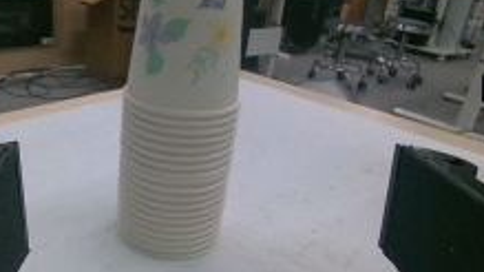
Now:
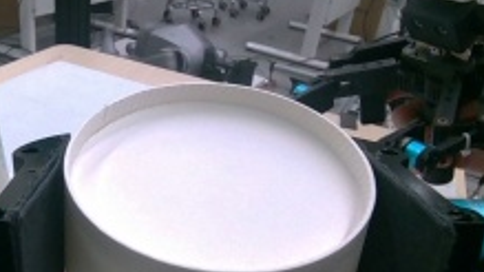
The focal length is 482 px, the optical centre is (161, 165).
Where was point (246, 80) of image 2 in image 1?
hidden
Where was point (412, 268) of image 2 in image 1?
on the gripper
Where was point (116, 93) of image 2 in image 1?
[283, 103]
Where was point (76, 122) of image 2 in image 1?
[248, 118]
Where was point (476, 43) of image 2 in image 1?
out of view
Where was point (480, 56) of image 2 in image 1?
out of view
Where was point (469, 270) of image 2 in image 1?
on the gripper
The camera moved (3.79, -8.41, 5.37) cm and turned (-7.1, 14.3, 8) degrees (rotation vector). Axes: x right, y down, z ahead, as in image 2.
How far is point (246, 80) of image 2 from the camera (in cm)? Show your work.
Match in image 1: hidden, so can't triangulate
Depth by eye ≈ 200.9 cm
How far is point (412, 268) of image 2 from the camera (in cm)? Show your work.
Match in image 1: it moves with the camera, so can't triangulate
Depth by eye ≈ 8.1 cm
